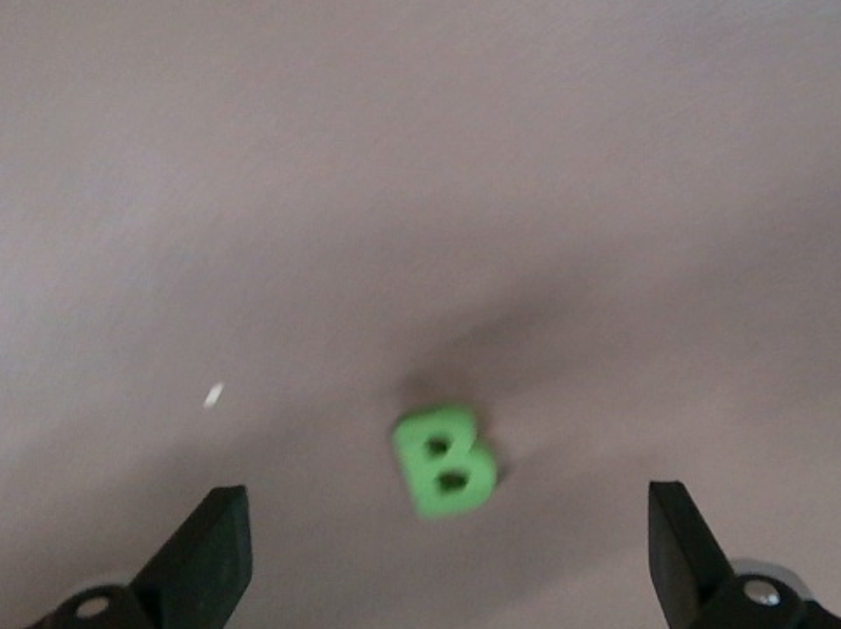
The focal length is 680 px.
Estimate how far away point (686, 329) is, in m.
0.195
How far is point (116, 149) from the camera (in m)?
0.189
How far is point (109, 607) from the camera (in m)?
0.103
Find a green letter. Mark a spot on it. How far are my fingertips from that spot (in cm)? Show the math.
Where the fingertips would meet: at (448, 495), depth ≈ 16.4 cm
Green letter: at (448, 469), depth ≈ 19.7 cm
Forward = object depth − fingertip depth = 19.7 − 16.4 = 3.3 cm
Right of the fingertips ≈ -0.2 cm
Down from the fingertips ≈ 0.4 cm
Straight-line distance = √(forward² + right² + down²) = √(3.3² + (-0.2)² + 0.4²) = 3.3 cm
